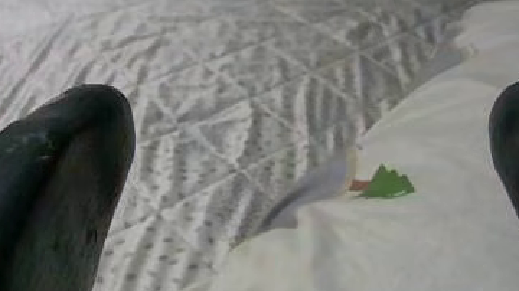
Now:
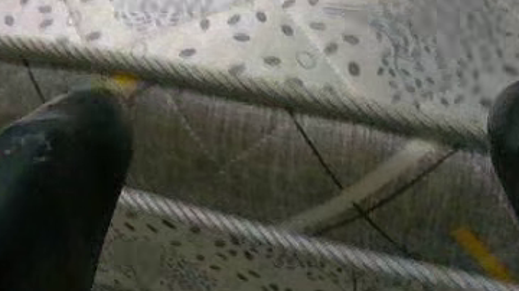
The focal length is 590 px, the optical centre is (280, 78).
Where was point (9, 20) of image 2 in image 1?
out of view
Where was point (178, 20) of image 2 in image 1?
out of view
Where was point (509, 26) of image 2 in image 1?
out of view
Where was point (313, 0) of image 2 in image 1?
out of view
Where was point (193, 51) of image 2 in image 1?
out of view
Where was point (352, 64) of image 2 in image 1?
out of view
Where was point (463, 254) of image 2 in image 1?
out of view
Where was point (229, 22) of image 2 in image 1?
out of view
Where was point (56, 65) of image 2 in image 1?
out of view
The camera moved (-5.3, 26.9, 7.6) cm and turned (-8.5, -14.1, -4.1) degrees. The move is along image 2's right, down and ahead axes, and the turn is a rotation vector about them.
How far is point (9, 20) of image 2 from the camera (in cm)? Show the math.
Match in image 1: out of view, so can't triangulate
Estimated depth ≈ 31.9 cm
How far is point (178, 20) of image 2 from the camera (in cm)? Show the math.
Match in image 1: out of view, so can't triangulate
Estimated depth ≈ 31.0 cm
